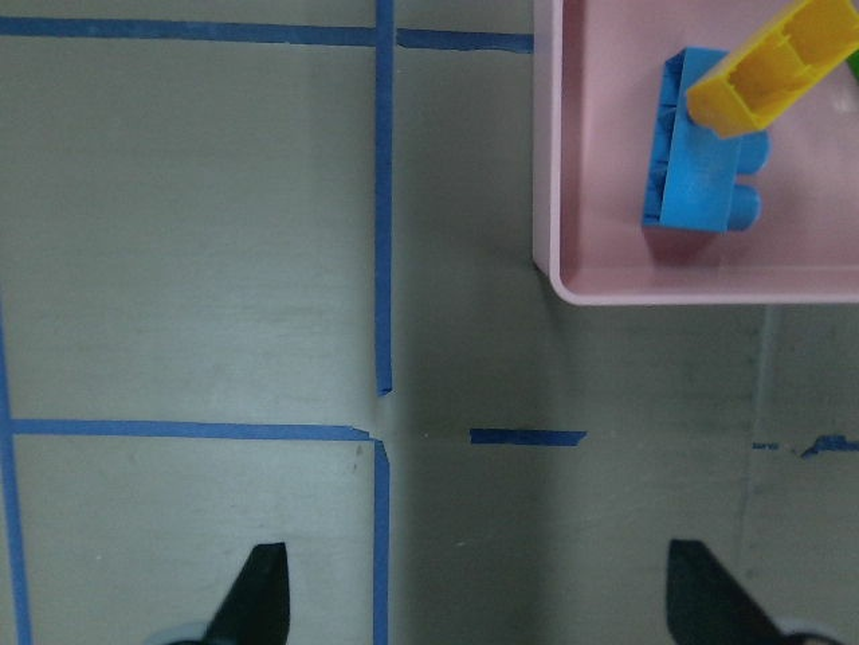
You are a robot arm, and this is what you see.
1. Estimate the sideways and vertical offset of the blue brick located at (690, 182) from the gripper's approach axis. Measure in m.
Right: 0.127m / up: 0.114m.
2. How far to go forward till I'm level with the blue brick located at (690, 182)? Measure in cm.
19.5cm.
